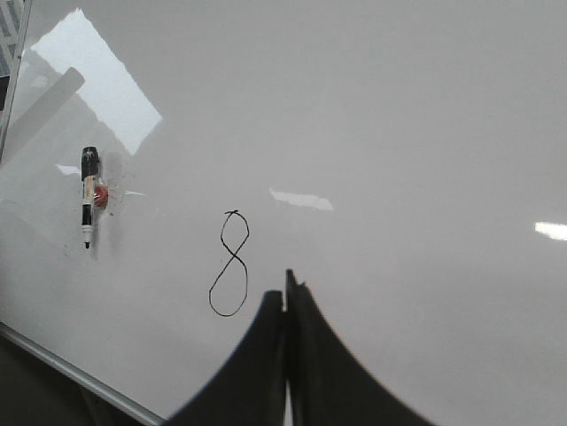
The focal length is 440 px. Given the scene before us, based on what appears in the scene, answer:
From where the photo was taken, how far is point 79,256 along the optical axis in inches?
24.99

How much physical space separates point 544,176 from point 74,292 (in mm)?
600

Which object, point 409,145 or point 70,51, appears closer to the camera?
point 409,145

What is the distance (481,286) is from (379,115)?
0.169 m

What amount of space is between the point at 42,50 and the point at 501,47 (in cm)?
70.3

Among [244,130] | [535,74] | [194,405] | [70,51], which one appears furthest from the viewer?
[70,51]

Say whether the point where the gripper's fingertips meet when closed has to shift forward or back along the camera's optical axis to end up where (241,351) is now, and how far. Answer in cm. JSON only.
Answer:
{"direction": "back", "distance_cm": 3.3}

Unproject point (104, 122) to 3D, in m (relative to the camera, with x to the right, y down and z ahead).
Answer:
(-0.252, -0.114, 0.628)

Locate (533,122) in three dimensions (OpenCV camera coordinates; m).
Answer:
(0.189, -0.060, 0.329)

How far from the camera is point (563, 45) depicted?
325mm

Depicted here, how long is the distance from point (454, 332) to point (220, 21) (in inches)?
16.56

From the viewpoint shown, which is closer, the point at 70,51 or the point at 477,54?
the point at 477,54

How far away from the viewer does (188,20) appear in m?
0.555

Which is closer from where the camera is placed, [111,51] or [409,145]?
[409,145]

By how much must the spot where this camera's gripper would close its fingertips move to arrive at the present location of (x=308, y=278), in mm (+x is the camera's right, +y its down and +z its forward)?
(24, 42, 310)

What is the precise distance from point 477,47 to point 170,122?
36.0cm

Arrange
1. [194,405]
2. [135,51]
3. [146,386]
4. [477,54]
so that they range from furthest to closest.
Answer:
[135,51] → [146,386] → [477,54] → [194,405]

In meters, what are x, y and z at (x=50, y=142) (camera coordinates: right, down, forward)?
(-0.367, -0.096, 0.700)

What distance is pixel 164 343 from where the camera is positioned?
52.9 cm

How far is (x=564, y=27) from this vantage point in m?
0.326

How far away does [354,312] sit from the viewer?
39.4 centimetres

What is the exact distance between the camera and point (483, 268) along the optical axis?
33.6 centimetres

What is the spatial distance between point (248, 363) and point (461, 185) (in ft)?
1.033

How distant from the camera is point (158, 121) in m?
0.569

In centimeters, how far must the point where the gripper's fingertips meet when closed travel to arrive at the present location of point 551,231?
27.5

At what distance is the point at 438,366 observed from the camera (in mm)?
349

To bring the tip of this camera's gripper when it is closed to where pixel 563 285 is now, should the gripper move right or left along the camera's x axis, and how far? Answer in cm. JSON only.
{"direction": "right", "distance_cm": 19.4}
